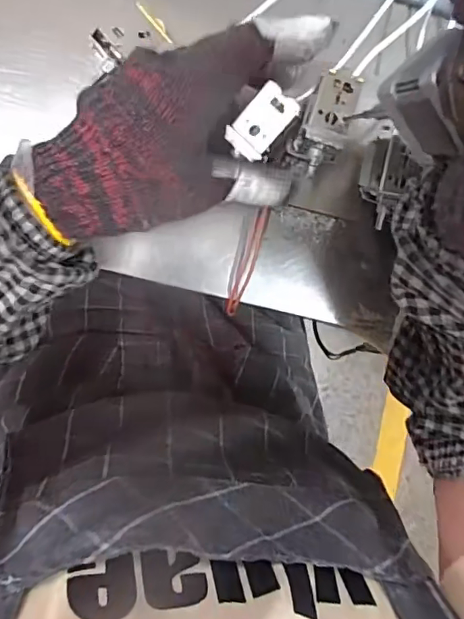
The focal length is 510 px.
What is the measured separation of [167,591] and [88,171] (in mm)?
197

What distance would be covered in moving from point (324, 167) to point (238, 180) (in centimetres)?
8.5

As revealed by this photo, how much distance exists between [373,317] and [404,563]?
15.1 centimetres

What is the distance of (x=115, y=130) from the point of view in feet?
0.770

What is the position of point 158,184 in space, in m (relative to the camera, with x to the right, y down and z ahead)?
(-0.037, -0.063, 0.249)

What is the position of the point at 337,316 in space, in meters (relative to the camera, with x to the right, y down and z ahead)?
(0.074, 0.004, 0.360)

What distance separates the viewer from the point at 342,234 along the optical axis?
351 millimetres

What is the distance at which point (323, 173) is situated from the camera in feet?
1.092

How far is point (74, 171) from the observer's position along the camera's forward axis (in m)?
0.239

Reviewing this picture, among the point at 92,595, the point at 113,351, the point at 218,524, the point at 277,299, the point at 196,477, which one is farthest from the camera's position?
the point at 113,351

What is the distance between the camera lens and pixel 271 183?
0.931ft

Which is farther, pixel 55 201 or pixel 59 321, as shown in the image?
pixel 59 321

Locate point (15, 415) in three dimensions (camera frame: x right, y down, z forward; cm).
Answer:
(-20.4, 9.9, 48.5)

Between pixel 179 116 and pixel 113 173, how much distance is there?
42 millimetres

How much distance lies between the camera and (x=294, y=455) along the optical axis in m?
0.362

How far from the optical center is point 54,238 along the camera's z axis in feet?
0.814

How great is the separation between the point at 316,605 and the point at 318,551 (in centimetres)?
2.7

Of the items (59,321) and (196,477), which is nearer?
(196,477)

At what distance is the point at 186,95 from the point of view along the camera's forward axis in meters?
0.232

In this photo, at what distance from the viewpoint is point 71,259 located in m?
0.286

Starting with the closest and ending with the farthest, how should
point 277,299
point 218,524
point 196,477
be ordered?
point 218,524 → point 196,477 → point 277,299

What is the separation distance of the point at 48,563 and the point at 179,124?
0.698ft
